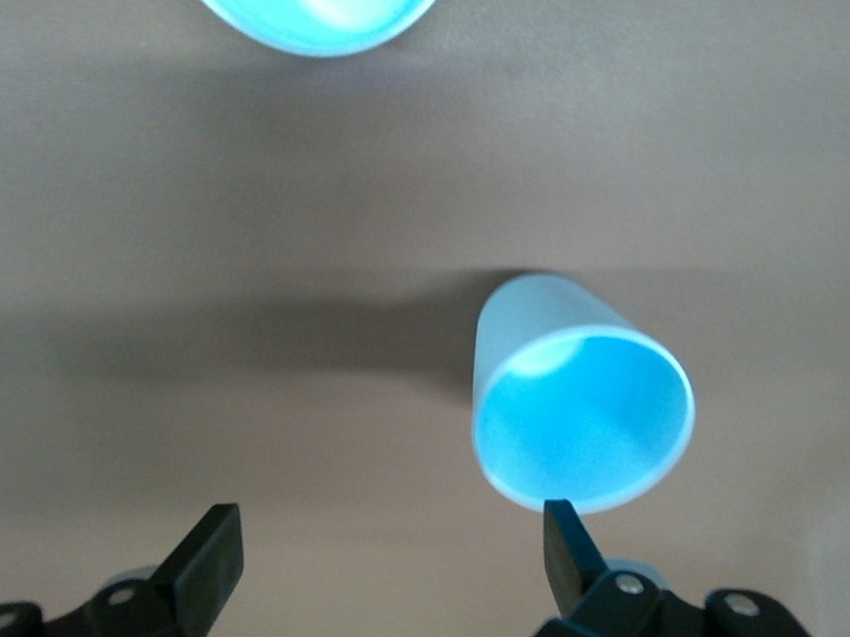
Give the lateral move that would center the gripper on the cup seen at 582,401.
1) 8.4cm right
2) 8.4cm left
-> 1)
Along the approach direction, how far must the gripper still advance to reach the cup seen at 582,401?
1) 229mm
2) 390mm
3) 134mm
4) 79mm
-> 4)
